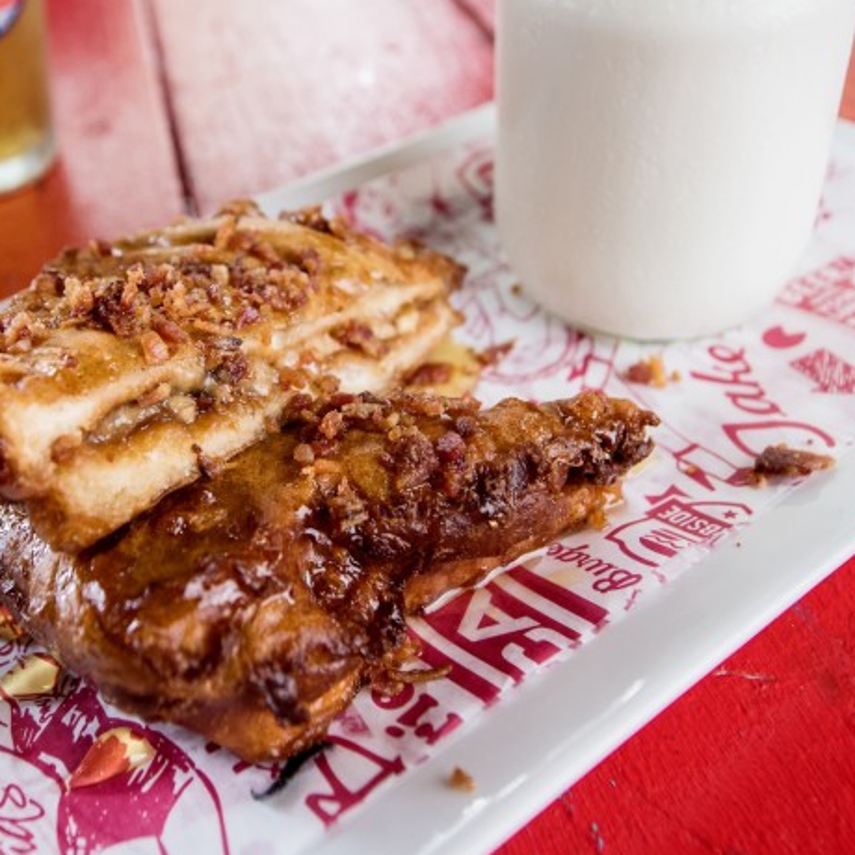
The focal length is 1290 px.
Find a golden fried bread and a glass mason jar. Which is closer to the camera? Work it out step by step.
Golden fried bread: at (298, 552), depth ≈ 23.2 cm
Glass mason jar: at (673, 34), depth ≈ 27.5 cm
Compare the depths: 23.2 < 27.5
Closer to the camera: golden fried bread
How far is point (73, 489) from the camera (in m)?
0.227
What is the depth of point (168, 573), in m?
0.225
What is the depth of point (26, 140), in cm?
41.3
